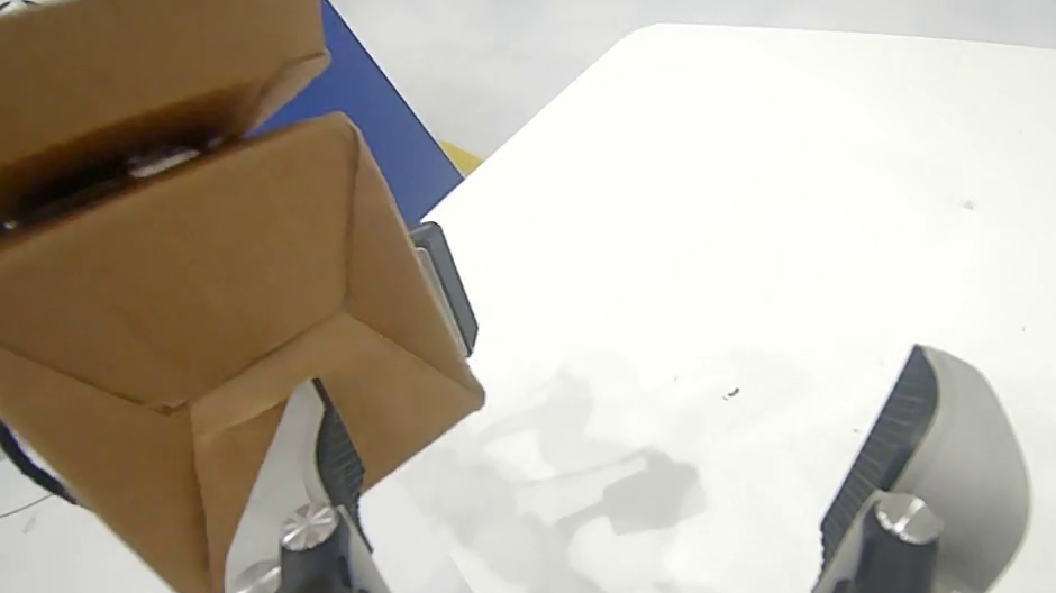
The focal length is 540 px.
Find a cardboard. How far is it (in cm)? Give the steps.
Location: (139, 335)
Edges: (41, 456), (393, 203)
Size in pixels = sqrt((393 - 41)^2 + (456 - 203)^2) = 433 px
Actual size: about 8.2 cm
Depth = focal length * actual size / size in pixels = 540 * 8.2 / 433 = 10.2 cm
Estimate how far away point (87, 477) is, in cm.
9.3
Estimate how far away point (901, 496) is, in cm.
7.4
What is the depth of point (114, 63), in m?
0.080
